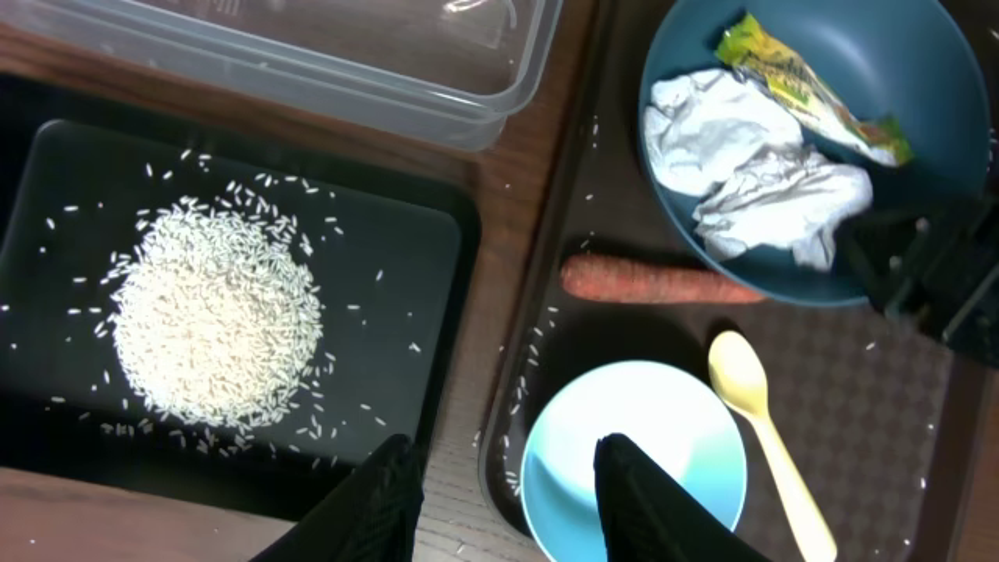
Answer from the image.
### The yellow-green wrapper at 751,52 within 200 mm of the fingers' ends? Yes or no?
No

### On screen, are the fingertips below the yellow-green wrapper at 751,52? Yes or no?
Yes

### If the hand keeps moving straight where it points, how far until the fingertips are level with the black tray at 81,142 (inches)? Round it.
Approx. 9 in

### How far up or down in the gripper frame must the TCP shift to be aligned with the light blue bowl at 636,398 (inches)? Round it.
5 in down

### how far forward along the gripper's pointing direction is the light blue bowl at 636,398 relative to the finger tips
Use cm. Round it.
Approx. 16 cm

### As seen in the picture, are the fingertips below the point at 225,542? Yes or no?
No

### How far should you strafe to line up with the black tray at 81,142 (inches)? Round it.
9 in left

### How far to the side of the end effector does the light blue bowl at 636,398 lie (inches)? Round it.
3 in right

